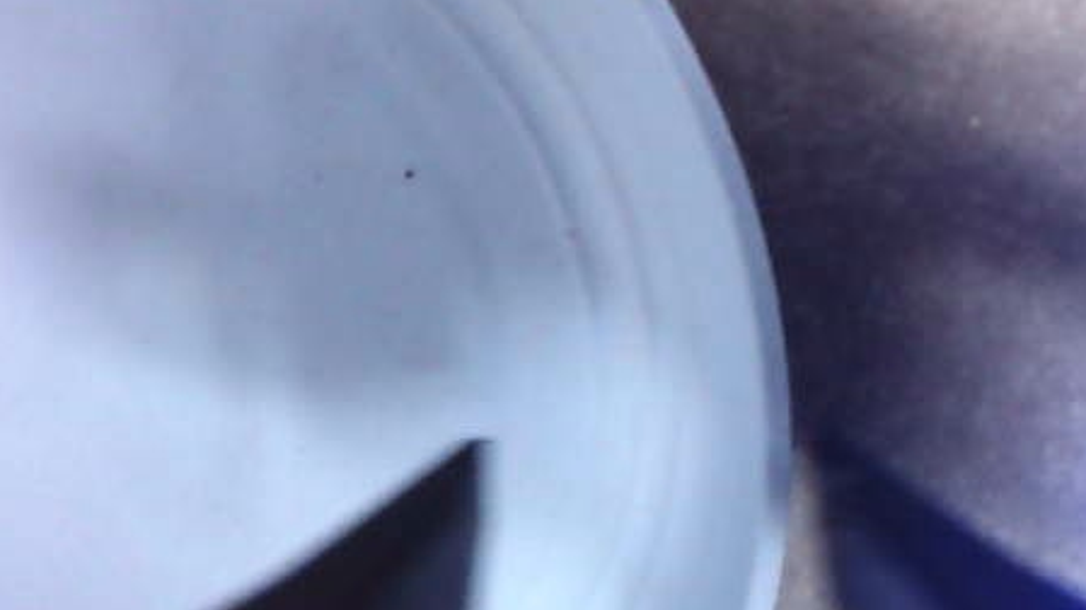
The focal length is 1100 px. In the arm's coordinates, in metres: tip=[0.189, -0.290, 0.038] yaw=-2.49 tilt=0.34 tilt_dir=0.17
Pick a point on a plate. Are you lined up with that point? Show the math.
Plate: at (303, 163)
Going straight down, the gripper lands at: (709, 440)
Gap right in the image ≈ -0.056 m
Gap up in the image ≈ 0.035 m
Image right, in the arm's axes = (cos(yaw), sin(yaw)) = (cos(-2.49), sin(-2.49)) = (-0.795, -0.606)
Image up, in the arm's axes = (-sin(yaw), cos(yaw)) = (0.606, -0.795)
Move = gap right * image right + gap up * image up = -0.056 * (-0.795, -0.606) + 0.035 * (0.606, -0.795) = (0.066, 0.006) m
New position = tip + move = (0.189, -0.290) + (0.066, 0.006) = (0.255, -0.284) m
Length of the move = sqrt(0.066^2 + 0.006^2) = 0.066 m
Lined up (within 0.02 m)? 0.066 >= 0.02, so no
